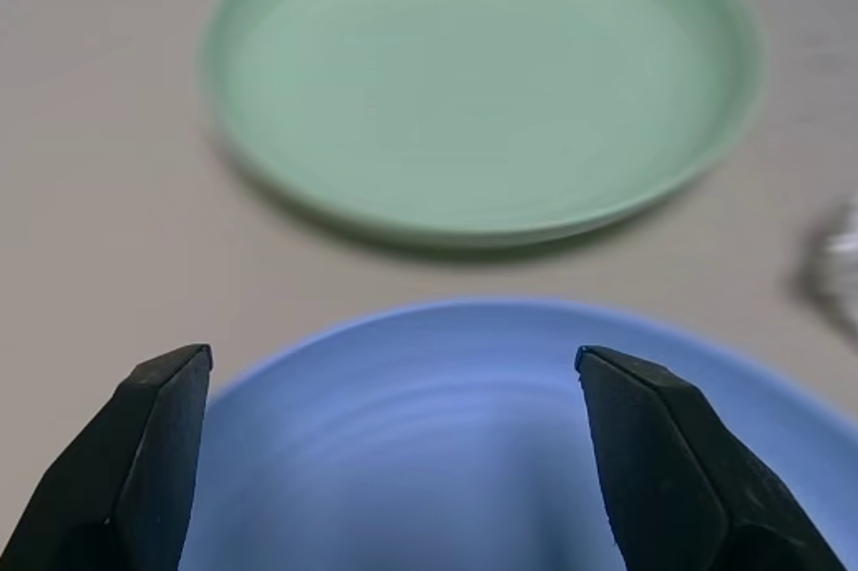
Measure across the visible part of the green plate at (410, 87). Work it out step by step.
True size ≈ 18.5 cm
Edge pixels: (206, 87), (759, 87)
Size in the image = 759 − 206 = 553 px
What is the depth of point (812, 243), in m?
0.200
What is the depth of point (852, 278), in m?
0.187
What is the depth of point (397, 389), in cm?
17.1
